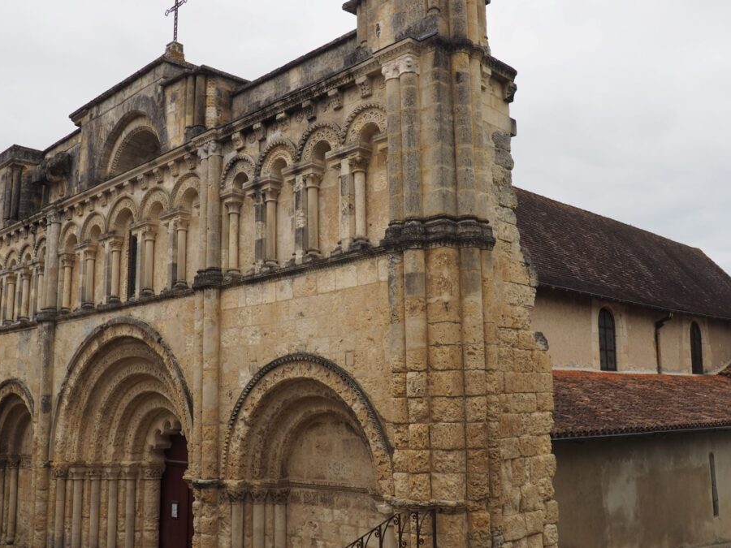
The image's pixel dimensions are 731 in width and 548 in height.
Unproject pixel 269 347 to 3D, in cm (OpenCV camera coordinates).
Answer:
(-139, 105, 1092)

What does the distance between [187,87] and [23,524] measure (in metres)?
10.9

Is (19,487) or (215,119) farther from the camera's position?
(19,487)

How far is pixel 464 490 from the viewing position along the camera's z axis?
8.58 metres

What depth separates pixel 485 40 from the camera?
10.2m

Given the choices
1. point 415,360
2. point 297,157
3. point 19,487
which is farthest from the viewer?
point 19,487

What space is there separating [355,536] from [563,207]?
40.8ft

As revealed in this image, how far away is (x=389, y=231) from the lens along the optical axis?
366 inches

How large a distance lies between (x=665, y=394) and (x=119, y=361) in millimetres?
11020

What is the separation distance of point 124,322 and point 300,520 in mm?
5205

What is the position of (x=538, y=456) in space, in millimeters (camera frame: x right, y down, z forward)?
(2180, 2309, 9628)

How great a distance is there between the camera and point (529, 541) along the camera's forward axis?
363 inches

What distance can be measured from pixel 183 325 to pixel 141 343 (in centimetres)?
157

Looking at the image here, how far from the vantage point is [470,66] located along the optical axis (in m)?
9.55

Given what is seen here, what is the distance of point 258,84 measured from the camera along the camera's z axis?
40.6 ft

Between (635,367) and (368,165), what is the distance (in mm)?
9921

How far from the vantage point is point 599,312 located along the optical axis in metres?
16.5

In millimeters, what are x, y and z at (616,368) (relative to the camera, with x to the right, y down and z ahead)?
(5466, 2067, 16603)

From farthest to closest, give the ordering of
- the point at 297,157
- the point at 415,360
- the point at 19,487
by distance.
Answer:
1. the point at 19,487
2. the point at 297,157
3. the point at 415,360

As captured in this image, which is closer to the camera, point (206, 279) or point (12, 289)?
point (206, 279)

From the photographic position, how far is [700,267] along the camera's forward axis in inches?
951

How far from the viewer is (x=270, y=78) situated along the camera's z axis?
12091mm
